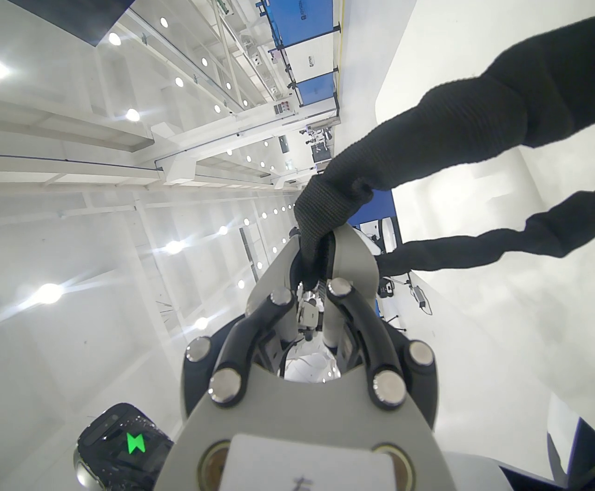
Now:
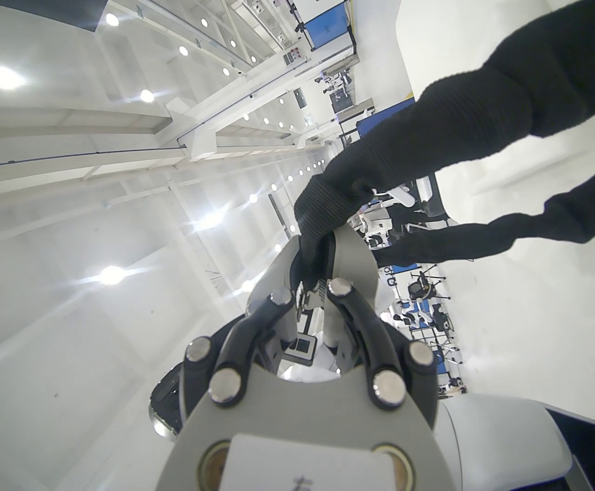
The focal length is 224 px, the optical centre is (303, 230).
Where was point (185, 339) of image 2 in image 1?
[120, 378]
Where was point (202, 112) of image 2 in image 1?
[186, 140]
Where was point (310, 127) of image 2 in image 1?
[289, 171]
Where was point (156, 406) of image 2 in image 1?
[84, 451]
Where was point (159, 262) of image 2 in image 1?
[107, 286]
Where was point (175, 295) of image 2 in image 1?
[118, 326]
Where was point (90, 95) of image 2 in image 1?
[74, 102]
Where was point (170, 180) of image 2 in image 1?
[138, 200]
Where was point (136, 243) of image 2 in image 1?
[85, 260]
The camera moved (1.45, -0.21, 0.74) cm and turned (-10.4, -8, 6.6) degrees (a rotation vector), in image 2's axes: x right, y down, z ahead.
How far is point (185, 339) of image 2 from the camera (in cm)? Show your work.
Match in image 1: (120, 378)
Lens distortion: too large to triangulate
Estimated depth: about 444.3 cm
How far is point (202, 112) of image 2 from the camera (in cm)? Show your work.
Match in image 1: (186, 140)
Lens distortion: small
With the camera's turn undone = (186, 140) rotated by (10.4, 8, -6.6) degrees = (203, 110)
Disparity in y = 110 - 112 = -2 px, too small to triangulate
Estimated depth: about 539.3 cm
